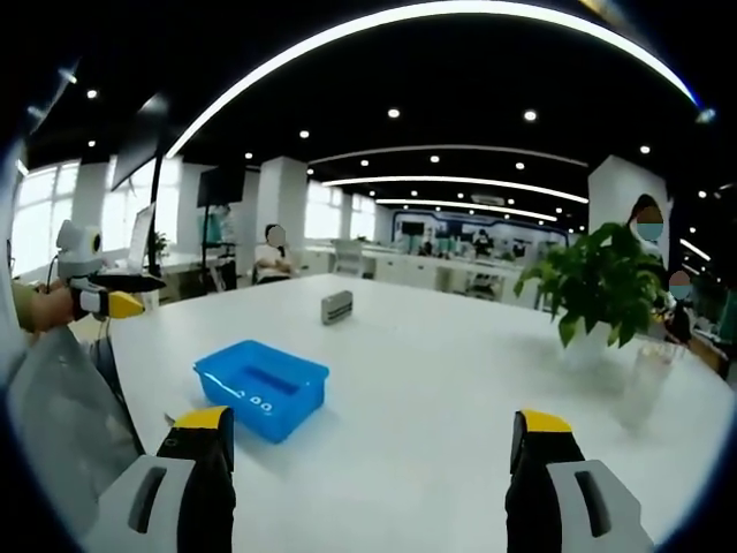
[request] When you look at this picture and think about how far things are from the camera, which would you say is nearer, the spot at (389,258) or the spot at (367,338)?
A: the spot at (389,258) B: the spot at (367,338)
[reply] B
[request] Given the spot at (432,273) and the spot at (183,242), return the one closer to the camera.
A: the spot at (432,273) B: the spot at (183,242)
[reply] A
[request] Depth to the spot at (266,219), please.
A: 1474 cm B: 758 cm C: 390 cm
[reply] C
